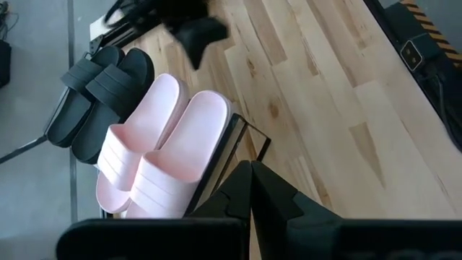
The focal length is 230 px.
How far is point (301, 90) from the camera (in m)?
0.484
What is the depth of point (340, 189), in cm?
41.3
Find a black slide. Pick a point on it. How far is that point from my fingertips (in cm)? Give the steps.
Where the fingertips would meet: pixel (254, 172), depth ≈ 11.0 cm
Black slide: pixel (118, 87), depth ≈ 41.0 cm
Ahead = object depth - fingertip depth = 41.0 - 11.0 = 30.0 cm
Right of the fingertips ≈ -21.2 cm
Down from the fingertips ≈ -9.7 cm
Straight-line distance = √(ahead² + right² + down²) = √(30.0² + (-21.2)² + (-9.7)²) = 38.0 cm
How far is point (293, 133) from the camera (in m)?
0.469
